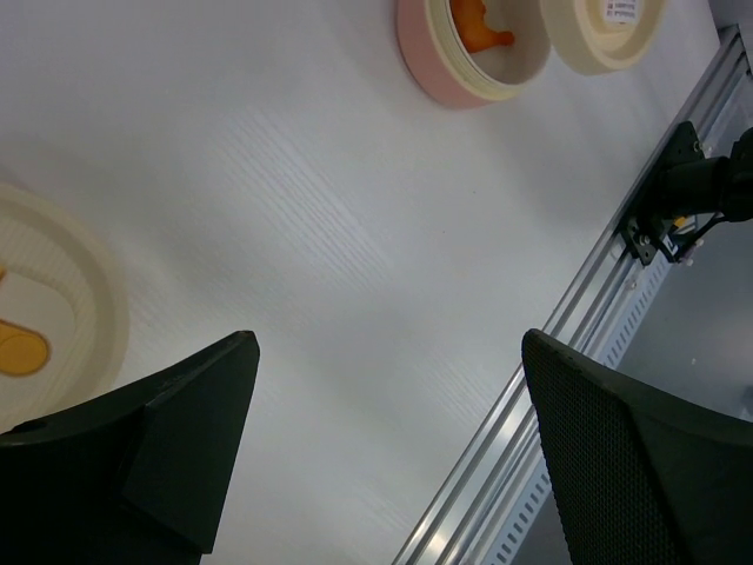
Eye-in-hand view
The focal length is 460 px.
[INFO] left or right the round cream plastic lid located at (600, 35): Right
[INFO] gripper advance to level with the round cream plastic lid located at (600, 35): 206 mm
